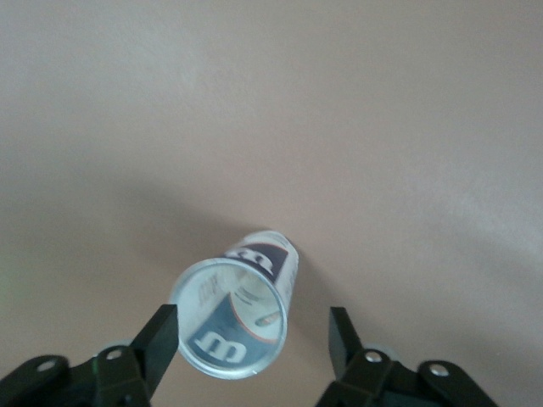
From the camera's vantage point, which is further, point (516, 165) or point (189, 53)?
point (189, 53)

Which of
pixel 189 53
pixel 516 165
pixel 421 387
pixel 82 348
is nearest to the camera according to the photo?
pixel 421 387

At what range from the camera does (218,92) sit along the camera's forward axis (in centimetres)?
41.0

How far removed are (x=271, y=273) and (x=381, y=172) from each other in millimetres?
236

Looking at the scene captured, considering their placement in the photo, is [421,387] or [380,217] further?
[380,217]

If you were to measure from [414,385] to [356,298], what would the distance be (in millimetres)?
301

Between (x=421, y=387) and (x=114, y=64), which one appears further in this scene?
(x=114, y=64)

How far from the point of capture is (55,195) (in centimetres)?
44.2

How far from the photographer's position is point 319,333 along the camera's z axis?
40.2 cm

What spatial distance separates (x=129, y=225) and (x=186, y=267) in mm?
94

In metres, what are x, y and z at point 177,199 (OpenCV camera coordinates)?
(-0.123, -0.010, 0.420)

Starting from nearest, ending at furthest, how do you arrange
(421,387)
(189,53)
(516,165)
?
(421,387), (516,165), (189,53)

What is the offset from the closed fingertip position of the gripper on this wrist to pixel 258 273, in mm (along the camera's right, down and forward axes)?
(1, -23, 33)

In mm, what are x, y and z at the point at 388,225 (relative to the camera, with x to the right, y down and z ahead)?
(135, 22, 389)

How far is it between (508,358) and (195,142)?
45.1 centimetres

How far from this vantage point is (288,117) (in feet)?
1.313

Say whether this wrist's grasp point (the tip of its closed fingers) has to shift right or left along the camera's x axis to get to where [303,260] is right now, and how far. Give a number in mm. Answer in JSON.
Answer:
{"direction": "right", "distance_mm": 46}

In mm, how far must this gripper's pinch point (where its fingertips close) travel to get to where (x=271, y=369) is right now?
284

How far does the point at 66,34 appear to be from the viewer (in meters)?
0.434

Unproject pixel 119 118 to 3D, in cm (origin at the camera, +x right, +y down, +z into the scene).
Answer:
(-20.3, -11.6, 42.8)

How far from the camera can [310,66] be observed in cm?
39.5

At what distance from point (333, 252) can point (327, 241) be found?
0.048ft

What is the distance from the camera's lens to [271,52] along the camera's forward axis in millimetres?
401

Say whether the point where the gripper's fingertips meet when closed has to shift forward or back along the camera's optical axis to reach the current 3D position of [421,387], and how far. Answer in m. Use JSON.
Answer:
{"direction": "back", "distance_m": 0.064}

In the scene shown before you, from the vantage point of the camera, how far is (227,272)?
22.7 cm

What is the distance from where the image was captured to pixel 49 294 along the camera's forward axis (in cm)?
44.6

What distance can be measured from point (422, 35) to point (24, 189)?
0.549 meters
